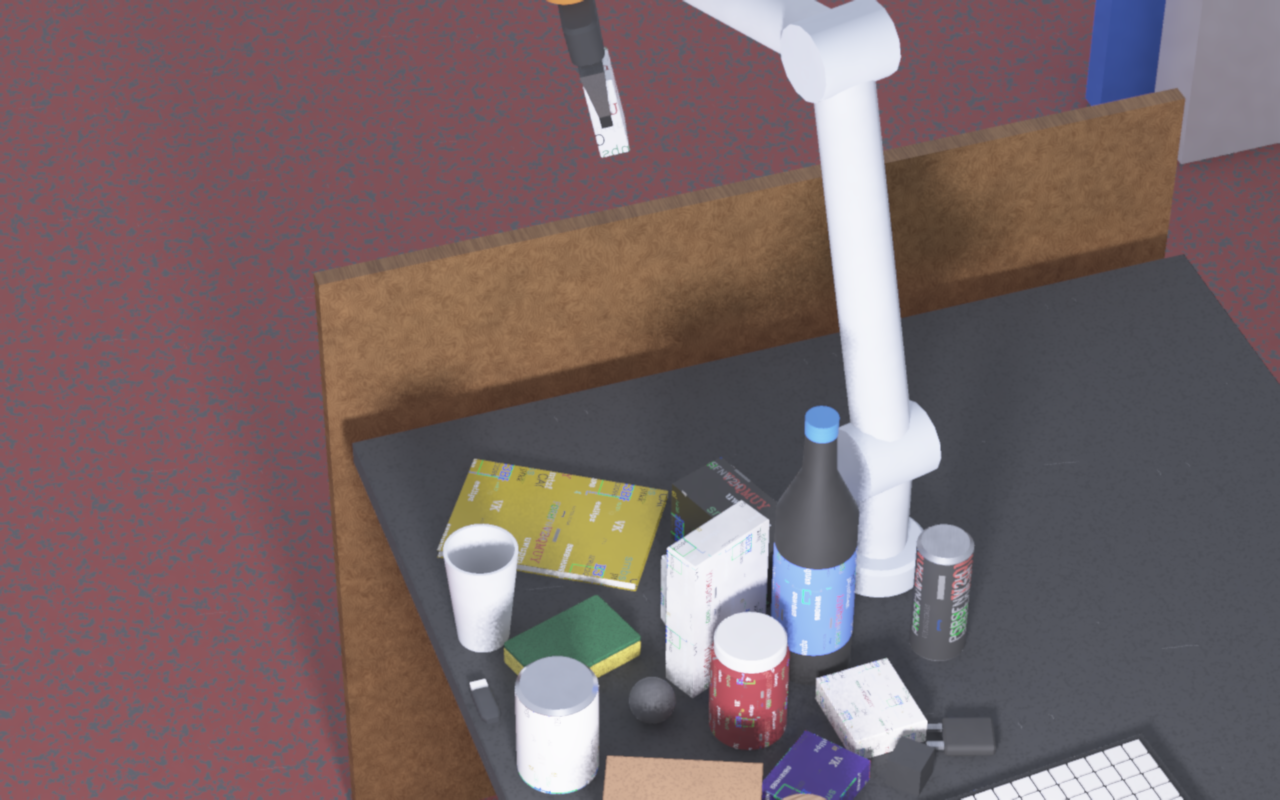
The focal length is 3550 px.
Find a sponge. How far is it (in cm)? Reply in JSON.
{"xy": [577, 639], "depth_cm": 331.7}
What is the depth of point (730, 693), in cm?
319.7
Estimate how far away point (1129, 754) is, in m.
3.224
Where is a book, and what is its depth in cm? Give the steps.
Pixel: (563, 521)
Opposite edges: (455, 507), (652, 541)
Apparent size = √((652 − 455)² + (541 − 507)²) = 200 px
Actual size ≈ 19.8 cm
Distance = focal length × actual size / apparent size = 3550 × 19.8 / 200 = 351.4 cm
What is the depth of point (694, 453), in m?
3.549
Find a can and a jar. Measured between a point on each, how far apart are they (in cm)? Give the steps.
Can: at (557, 725), depth ≈ 314.0 cm
Jar: at (749, 681), depth ≈ 318.0 cm
Difference in the image plane ≈ 17.5 cm
Depth difference = 318.0 − 314.0 = 4.0 cm
Distance = √(difference in the image plane² + depth difference²) = √(17.5² + 4.0²) = 18.0 cm
